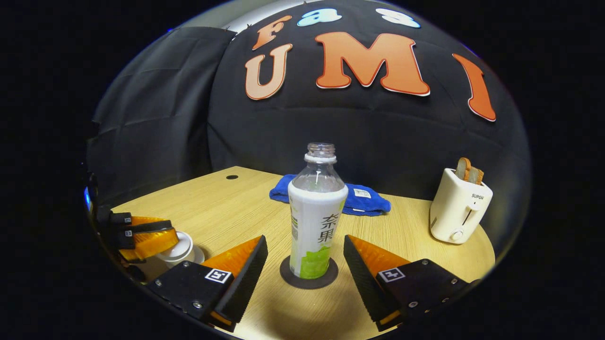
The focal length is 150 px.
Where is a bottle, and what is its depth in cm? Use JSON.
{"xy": [318, 190], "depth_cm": 12.6}
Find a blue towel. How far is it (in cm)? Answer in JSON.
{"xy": [364, 203], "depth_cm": 40.5}
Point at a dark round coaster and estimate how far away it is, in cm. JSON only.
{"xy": [299, 282], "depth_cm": 17.3}
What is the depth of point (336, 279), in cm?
18.8
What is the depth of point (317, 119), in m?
0.493
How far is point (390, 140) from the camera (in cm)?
40.1
